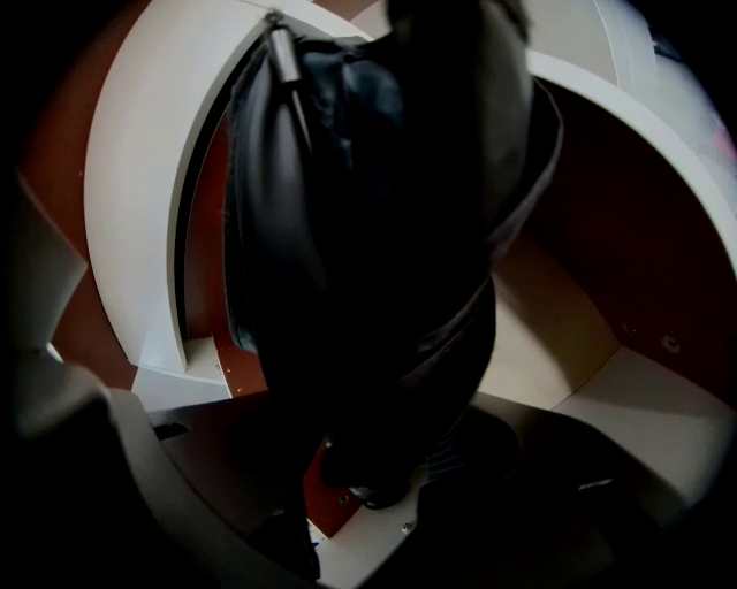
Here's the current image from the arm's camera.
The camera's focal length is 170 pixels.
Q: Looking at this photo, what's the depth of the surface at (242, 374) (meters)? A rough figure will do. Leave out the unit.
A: 0.17
